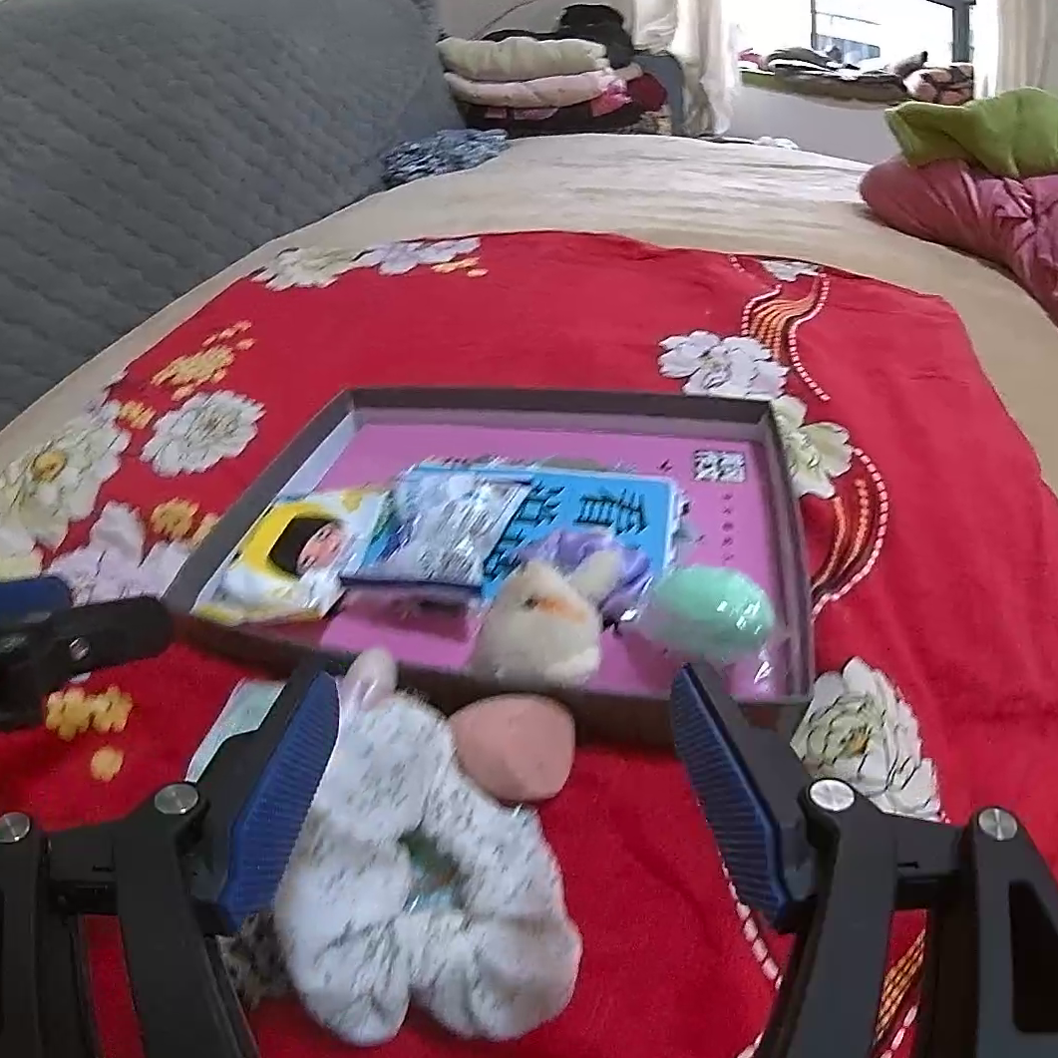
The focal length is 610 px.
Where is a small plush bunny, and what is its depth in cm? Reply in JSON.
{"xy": [539, 633], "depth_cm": 22.5}
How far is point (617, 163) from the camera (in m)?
1.17
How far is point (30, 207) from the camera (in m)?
0.51
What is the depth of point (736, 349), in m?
0.47
